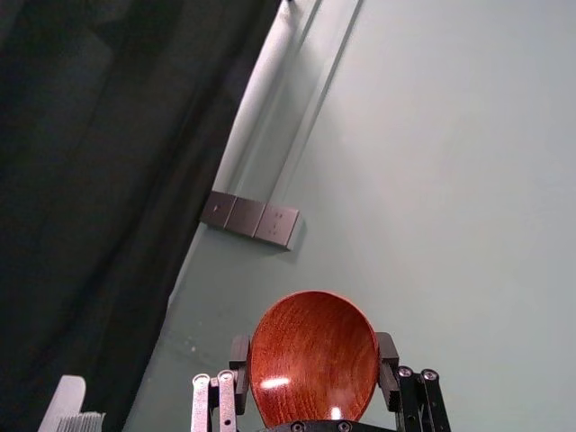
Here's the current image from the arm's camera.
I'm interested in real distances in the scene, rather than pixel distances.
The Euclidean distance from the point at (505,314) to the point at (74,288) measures 84.6 cm.
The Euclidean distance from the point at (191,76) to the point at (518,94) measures 71.6 cm.
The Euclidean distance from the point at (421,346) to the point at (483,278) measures 16.6 cm.
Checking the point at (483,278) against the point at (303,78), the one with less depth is the point at (483,278).
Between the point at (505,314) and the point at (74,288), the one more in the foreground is the point at (505,314).
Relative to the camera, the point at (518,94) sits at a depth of 70.8 cm.
